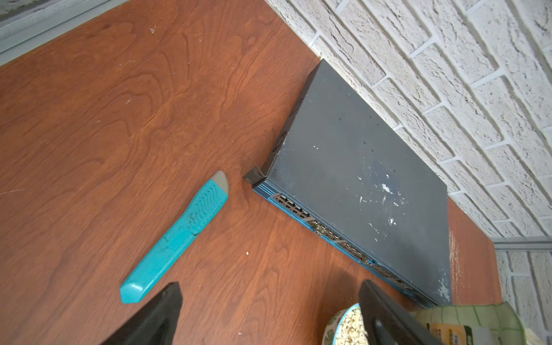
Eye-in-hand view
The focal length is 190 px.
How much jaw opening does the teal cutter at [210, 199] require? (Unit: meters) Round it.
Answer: 0.03
